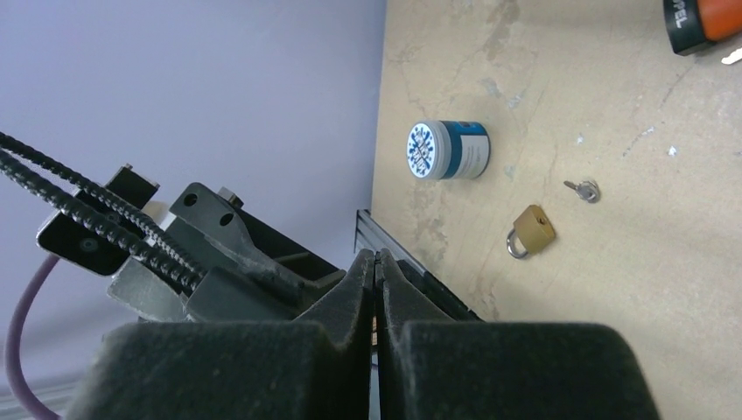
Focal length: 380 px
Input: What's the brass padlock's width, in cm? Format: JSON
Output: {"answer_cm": 3.6}
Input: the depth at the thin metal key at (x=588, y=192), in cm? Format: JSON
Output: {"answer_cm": 30.6}
